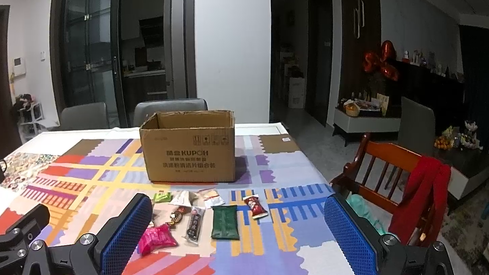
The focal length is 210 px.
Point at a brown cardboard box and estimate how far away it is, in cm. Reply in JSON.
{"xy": [185, 146], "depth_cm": 48.0}
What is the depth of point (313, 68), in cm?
332.5
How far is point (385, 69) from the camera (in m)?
2.065
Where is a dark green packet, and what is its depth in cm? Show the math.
Pixel: (225, 215)
Opposite edges: (212, 222), (237, 222)
Size in pixels = 237 − 212 = 25 px
Real size ≈ 4.9 cm
Depth = focal length × real size / size in pixels = 210 × 4.9 / 25 = 41.2 cm
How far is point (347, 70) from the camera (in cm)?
234.2
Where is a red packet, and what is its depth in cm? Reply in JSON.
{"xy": [253, 201], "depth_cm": 43.5}
